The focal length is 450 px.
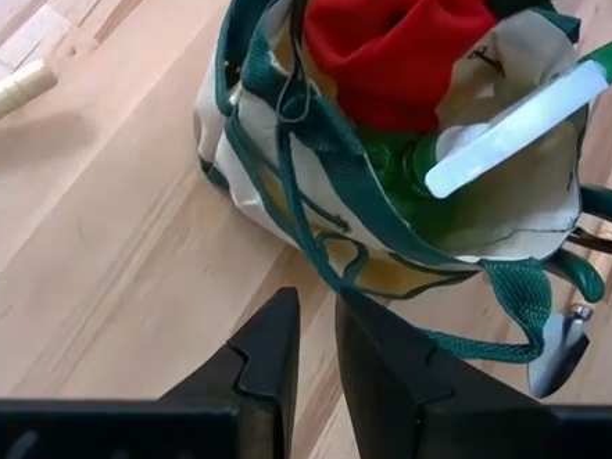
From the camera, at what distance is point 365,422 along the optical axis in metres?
0.084

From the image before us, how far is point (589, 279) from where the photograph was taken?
190 mm

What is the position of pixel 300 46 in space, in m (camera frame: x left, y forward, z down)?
(0.003, 0.182, -0.074)

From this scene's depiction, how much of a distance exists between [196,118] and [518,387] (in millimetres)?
312

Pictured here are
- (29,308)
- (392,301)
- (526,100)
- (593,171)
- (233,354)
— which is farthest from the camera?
(593,171)

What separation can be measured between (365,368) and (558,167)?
6.85 inches

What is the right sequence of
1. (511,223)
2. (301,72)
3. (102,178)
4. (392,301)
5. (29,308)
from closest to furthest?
(301,72)
(511,223)
(29,308)
(102,178)
(392,301)

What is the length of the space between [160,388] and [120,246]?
91 millimetres

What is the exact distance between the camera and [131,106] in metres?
0.291

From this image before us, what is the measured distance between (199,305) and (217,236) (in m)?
0.047

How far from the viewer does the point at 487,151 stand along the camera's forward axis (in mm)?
194

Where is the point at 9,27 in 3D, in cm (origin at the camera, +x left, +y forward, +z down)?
(19.0, 27.3, -12.9)

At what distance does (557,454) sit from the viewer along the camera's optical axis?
0.037 m

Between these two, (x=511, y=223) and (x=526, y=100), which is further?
(x=511, y=223)

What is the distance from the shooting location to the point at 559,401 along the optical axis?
1.189 ft

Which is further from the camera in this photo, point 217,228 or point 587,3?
point 587,3

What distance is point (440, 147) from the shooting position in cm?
22.4

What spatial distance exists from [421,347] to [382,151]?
0.606 feet

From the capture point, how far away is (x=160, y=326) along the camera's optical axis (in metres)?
0.272

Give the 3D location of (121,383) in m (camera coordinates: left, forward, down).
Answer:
(0.110, 0.258, 0.092)

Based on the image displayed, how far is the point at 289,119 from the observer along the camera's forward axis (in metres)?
0.167

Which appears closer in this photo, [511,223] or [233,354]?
[233,354]

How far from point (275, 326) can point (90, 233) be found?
0.742 feet
